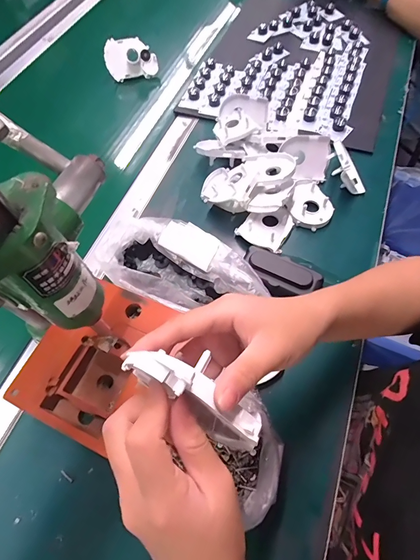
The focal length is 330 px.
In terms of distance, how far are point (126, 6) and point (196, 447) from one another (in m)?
1.287

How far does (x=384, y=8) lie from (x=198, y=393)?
92.3 centimetres

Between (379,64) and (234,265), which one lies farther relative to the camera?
(379,64)

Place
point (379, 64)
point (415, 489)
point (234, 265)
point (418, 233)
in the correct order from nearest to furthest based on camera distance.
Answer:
1. point (415, 489)
2. point (234, 265)
3. point (379, 64)
4. point (418, 233)

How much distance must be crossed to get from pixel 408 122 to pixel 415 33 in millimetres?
222

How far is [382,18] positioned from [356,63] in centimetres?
18.6

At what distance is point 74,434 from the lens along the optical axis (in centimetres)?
30.2

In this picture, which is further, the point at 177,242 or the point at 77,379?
the point at 177,242

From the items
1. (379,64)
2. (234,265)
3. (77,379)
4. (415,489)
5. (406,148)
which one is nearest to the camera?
(415,489)

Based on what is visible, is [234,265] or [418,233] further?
[418,233]

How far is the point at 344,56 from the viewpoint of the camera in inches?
25.59

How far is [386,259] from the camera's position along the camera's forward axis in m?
0.863

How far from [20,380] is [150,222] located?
9.56 inches

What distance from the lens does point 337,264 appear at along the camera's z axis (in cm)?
44.8

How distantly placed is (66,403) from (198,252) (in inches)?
9.23

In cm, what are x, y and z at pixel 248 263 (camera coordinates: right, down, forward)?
(5.0, -2.2, 42.9)

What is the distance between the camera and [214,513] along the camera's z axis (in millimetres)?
172

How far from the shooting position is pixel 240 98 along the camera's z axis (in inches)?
21.51

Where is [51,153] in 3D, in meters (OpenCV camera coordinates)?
(-0.116, -0.092, 0.237)

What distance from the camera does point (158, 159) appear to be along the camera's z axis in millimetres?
572

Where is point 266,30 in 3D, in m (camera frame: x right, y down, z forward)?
(0.120, -0.531, 0.695)

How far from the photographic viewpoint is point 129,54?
62.7 centimetres

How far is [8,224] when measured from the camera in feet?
0.535
